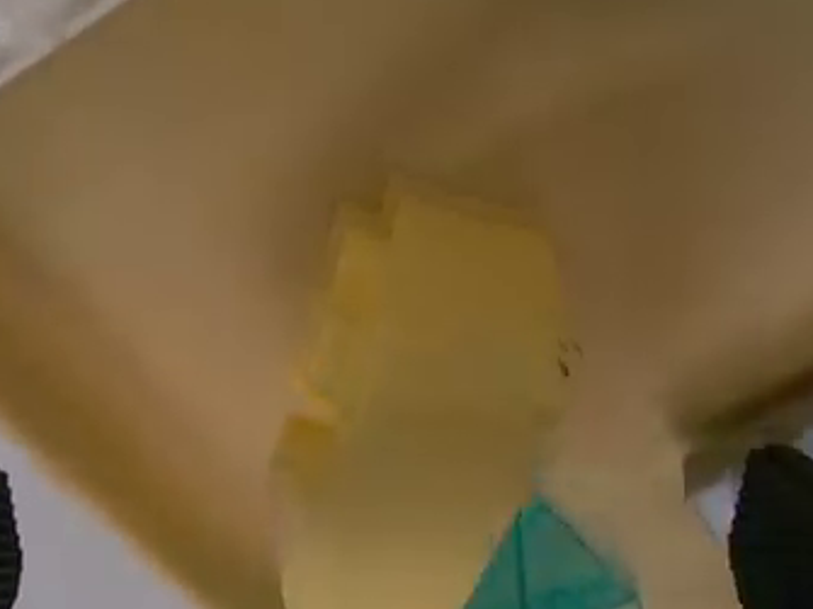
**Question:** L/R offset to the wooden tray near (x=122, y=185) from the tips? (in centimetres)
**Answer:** left 3.1 centimetres

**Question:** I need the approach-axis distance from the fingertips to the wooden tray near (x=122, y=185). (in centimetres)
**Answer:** about 3.9 centimetres

